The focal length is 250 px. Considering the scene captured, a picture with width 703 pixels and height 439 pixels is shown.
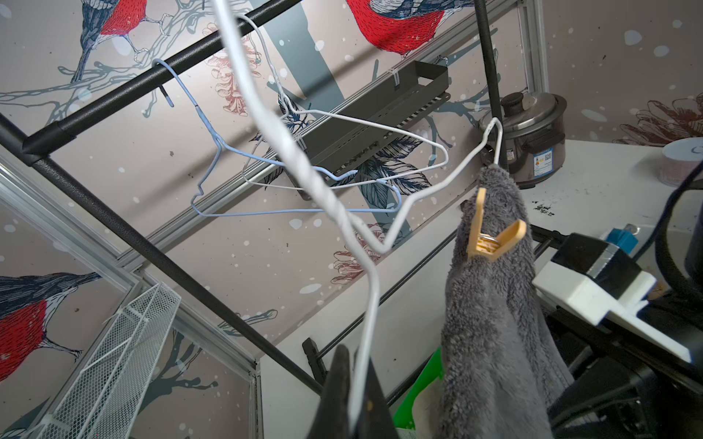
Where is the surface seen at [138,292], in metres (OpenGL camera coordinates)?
(-0.462, -0.160, -0.540)

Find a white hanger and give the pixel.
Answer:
(365, 235)

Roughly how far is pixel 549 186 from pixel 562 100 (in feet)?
0.66

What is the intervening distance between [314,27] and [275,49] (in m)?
0.10

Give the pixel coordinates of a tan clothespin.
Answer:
(478,233)

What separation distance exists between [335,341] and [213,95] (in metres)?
0.60

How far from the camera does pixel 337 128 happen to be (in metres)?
0.59

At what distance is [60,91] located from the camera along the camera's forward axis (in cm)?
44.0

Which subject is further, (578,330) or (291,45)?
(291,45)

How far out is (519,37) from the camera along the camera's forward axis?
73.7 cm

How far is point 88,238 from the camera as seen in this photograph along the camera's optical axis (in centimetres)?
49.3

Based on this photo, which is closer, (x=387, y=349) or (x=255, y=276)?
(x=387, y=349)

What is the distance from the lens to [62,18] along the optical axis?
1.368 feet

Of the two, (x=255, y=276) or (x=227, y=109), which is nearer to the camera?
(x=227, y=109)

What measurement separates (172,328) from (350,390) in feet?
2.33

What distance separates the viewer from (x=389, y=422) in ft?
0.20

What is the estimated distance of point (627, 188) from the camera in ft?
1.82

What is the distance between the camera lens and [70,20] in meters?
0.42

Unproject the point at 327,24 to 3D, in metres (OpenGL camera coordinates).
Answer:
(-0.051, 0.410, -0.567)
